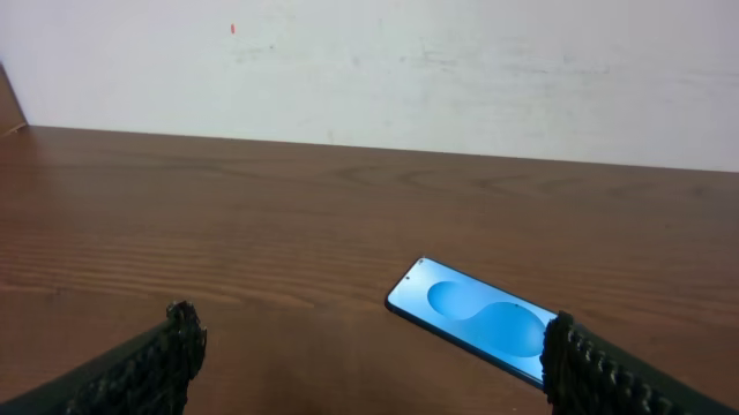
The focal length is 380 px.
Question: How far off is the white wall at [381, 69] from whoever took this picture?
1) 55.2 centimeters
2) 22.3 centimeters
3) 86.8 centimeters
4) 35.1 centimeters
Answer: 1

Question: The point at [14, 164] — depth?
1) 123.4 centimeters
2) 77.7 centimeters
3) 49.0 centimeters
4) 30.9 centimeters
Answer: 3

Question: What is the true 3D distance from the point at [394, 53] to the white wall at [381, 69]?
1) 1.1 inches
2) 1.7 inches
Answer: 1

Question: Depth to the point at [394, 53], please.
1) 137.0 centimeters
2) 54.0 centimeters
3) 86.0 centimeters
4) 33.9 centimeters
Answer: 2

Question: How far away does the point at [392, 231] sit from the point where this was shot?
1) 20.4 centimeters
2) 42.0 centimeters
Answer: 2

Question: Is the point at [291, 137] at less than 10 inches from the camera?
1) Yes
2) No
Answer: 2

